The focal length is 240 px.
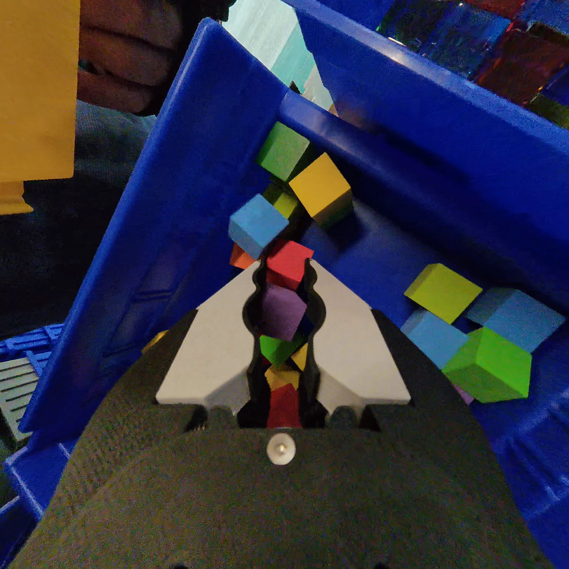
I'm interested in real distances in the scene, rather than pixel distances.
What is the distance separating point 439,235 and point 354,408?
11.8 cm

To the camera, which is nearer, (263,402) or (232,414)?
(232,414)

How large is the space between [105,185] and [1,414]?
765 mm

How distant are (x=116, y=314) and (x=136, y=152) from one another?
0.211m

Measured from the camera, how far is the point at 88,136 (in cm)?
22.2

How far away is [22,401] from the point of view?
2.072 feet

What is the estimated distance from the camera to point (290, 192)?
0.155m

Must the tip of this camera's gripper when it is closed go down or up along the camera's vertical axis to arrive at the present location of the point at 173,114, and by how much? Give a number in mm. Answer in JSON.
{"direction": "up", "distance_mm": 56}

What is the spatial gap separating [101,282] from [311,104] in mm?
147

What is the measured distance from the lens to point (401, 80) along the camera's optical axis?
0.252ft

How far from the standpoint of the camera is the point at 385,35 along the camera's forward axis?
0.119 metres

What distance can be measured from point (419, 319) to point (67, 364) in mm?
210

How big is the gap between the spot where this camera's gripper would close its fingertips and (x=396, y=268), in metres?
0.078

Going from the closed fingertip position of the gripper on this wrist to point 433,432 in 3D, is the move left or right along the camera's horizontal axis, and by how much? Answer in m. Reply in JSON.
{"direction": "right", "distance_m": 0.035}

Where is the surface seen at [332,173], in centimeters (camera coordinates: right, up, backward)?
(2.6, 5.9, -12.8)

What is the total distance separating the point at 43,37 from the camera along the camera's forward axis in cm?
11.3

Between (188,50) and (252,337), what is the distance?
113 millimetres

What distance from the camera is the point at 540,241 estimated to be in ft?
0.340

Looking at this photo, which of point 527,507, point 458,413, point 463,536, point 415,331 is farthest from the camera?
point 415,331

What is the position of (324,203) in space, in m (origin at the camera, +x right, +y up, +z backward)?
(0.022, 0.044, -0.130)

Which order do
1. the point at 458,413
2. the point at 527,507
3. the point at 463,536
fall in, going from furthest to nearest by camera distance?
the point at 527,507, the point at 458,413, the point at 463,536

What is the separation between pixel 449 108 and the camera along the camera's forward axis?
73 mm

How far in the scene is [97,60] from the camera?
148 millimetres

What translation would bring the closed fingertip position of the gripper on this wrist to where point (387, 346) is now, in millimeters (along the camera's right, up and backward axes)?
(33, -35, 74)

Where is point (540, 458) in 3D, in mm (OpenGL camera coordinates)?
(102, -69, -95)

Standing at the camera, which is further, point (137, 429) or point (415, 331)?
point (415, 331)

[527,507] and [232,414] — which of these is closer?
[232,414]
